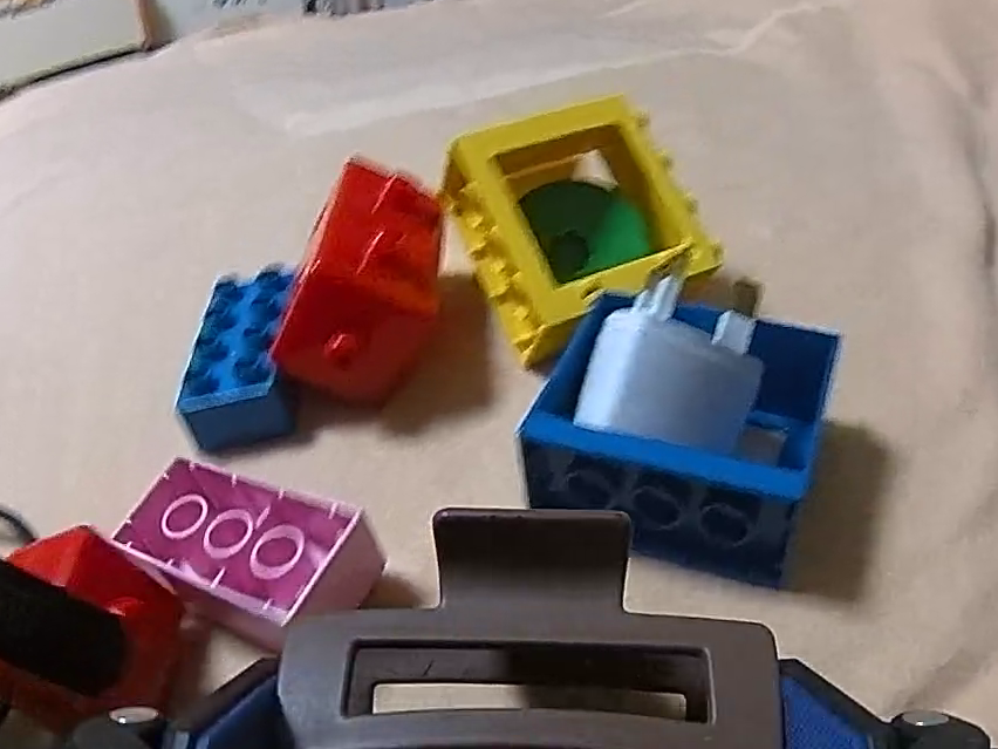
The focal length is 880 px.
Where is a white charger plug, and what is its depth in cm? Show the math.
Position in the image: (670, 383)
Endpoints: (595, 341), (759, 389)
Size in the image = √((759 - 595)² + (389 - 341)²) = 171 px
True size ≈ 3.9 cm
Depth = focal length × true size / size in the image = 880 × 3.9 / 171 = 20.1 cm
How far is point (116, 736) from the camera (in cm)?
8.1
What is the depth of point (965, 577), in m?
0.188
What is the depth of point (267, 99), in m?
0.540
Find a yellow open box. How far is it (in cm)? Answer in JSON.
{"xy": [580, 225], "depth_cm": 25.4}
